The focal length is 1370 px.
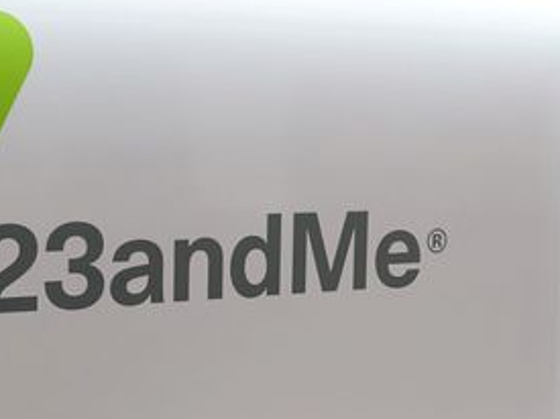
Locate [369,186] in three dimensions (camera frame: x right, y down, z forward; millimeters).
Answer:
(118, -31, 1807)

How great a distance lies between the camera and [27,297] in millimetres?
1607

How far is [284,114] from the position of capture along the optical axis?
174 cm

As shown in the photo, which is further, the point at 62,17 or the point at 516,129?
the point at 516,129

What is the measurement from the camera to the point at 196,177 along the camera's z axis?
1.69m

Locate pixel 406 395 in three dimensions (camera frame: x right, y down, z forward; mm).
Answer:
(174, 257, 1883)

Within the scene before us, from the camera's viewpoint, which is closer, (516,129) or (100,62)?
(100,62)

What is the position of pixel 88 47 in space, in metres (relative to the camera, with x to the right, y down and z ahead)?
(-0.22, -0.18, 1.61)

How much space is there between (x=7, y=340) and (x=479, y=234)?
67 cm

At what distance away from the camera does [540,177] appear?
6.40 ft

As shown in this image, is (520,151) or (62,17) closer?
(62,17)

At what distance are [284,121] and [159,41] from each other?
0.19 m

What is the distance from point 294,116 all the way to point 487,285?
0.40 metres

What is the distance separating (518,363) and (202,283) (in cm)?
53

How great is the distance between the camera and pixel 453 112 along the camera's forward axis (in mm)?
1854

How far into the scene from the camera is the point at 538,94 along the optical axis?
1916 millimetres

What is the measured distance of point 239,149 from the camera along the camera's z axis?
171 centimetres

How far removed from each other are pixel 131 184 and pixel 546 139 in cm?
63

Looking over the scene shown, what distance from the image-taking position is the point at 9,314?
1599mm

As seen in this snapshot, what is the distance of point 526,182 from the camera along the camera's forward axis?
1939mm

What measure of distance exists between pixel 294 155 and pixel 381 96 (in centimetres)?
15
